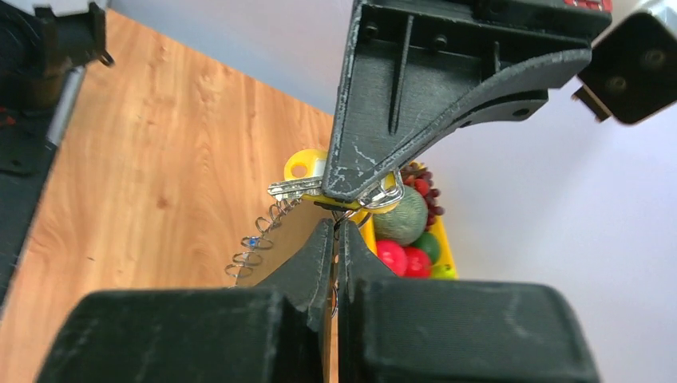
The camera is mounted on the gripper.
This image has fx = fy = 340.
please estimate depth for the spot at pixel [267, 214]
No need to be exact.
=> ~0.54 m.
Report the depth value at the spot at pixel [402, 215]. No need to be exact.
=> ~0.60 m.
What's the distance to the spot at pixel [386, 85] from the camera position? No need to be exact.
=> ~0.14 m.
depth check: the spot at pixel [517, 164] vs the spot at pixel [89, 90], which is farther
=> The spot at pixel [517, 164].
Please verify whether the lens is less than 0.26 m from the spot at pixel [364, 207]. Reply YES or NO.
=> YES.
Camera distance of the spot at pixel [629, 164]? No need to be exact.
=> ~0.58 m.
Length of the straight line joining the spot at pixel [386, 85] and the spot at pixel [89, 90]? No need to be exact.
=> ~0.47 m.
